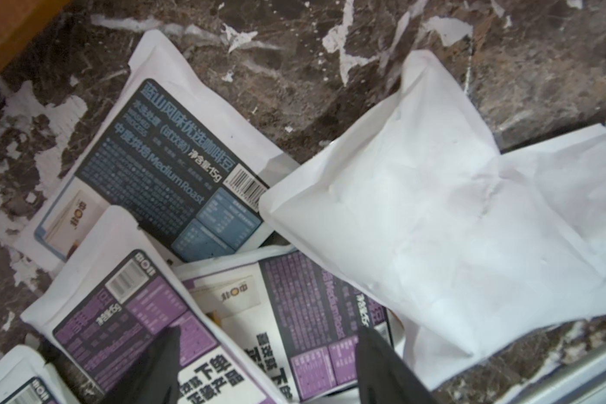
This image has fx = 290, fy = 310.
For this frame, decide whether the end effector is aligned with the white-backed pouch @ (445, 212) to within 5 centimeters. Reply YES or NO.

NO

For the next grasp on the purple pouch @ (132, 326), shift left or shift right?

For the purple pouch @ (132, 326), it's left.

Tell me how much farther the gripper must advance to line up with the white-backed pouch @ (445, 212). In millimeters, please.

Something like 44 millimeters.

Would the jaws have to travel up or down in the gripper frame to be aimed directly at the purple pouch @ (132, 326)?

Move the gripper down.

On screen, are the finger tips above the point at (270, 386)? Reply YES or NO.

YES.

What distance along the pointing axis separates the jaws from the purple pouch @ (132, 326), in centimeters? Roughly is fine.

Looks like 3 centimeters.

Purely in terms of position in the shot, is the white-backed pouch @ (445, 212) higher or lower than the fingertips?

The white-backed pouch @ (445, 212) is higher in the shot.

